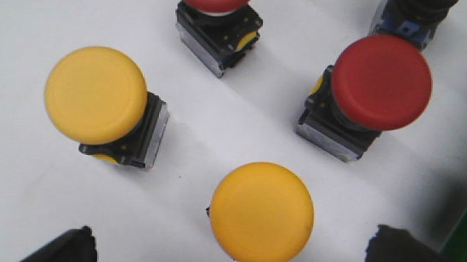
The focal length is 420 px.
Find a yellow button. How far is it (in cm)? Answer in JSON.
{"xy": [260, 213], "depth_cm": 15.2}
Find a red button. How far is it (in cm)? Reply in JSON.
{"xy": [381, 76], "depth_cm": 16.2}
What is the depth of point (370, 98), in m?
0.160
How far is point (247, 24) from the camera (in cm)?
20.3
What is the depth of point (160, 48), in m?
0.241
